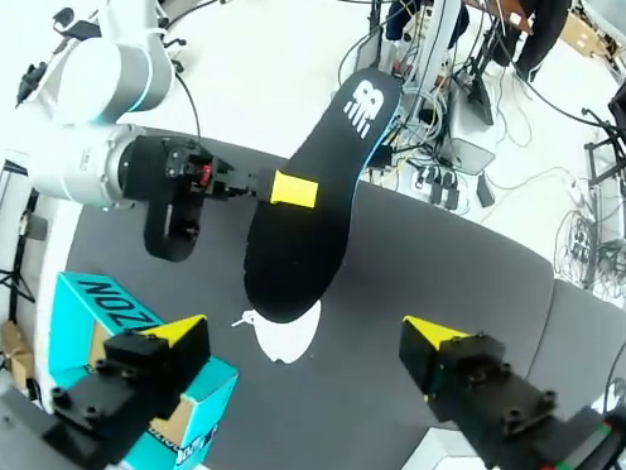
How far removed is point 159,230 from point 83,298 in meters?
0.334

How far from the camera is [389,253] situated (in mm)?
447

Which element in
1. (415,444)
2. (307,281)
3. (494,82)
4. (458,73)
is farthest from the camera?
(494,82)

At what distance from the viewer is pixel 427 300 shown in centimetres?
42.5

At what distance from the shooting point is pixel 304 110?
1383mm

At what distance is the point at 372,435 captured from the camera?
38.4cm

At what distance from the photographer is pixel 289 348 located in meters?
0.382

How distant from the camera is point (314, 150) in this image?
22.9cm

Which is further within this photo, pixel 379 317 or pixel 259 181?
pixel 379 317

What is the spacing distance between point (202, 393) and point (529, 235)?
1.593 meters

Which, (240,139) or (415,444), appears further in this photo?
(240,139)

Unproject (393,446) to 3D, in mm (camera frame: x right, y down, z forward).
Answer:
(158, 406, 373)

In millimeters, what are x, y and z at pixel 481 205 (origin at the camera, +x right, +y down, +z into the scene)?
(878, -148, 1180)

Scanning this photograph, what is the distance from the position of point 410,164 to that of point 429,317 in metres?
0.885

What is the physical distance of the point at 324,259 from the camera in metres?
0.232

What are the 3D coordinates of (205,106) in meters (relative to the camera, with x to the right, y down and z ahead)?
(-0.701, -0.838, 1.496)

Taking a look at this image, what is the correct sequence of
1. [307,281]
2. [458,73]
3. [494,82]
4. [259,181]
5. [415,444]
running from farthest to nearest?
1. [494,82]
2. [458,73]
3. [415,444]
4. [307,281]
5. [259,181]

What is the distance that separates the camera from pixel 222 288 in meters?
0.467

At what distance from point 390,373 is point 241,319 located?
0.283 metres

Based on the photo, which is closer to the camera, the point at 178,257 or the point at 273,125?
the point at 178,257

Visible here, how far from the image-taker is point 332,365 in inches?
16.58

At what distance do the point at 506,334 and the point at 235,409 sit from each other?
0.546 metres

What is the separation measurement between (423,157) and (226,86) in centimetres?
131.3
